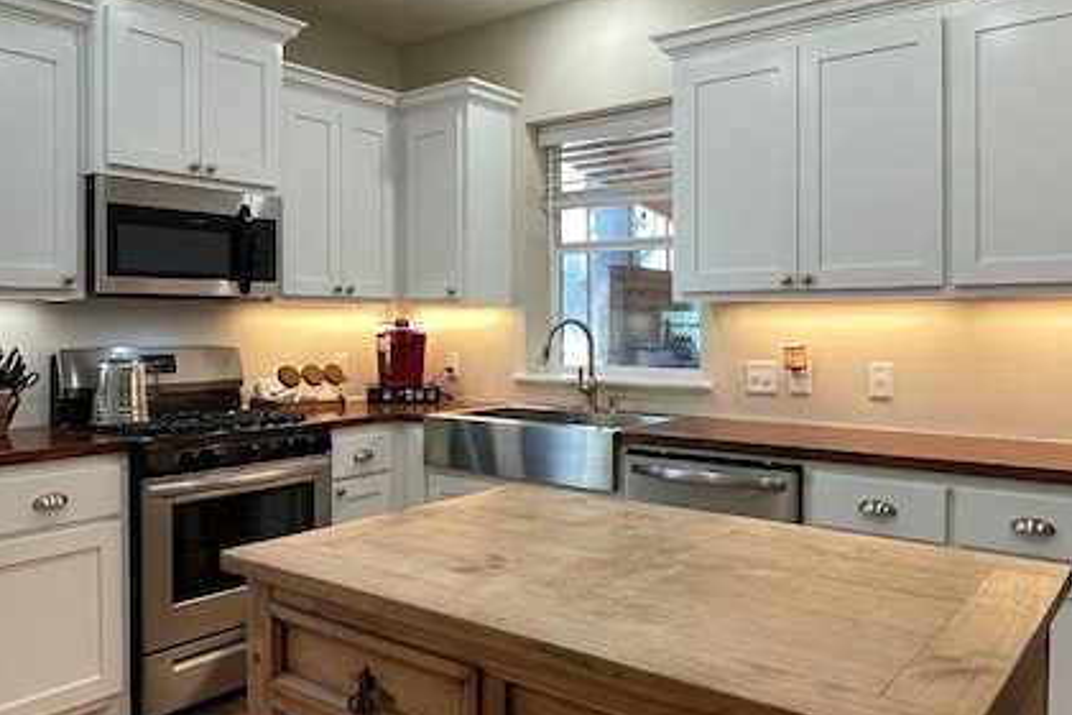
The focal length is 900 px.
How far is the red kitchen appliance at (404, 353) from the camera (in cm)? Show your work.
Endpoints: (402, 316), (402, 389)
Real span ≈ 34.2 cm
Span in the image = 389 - 316 = 73 px
Distance = focal length · real span / span in the image = 900 · 34.2 / 73 = 421.6 cm
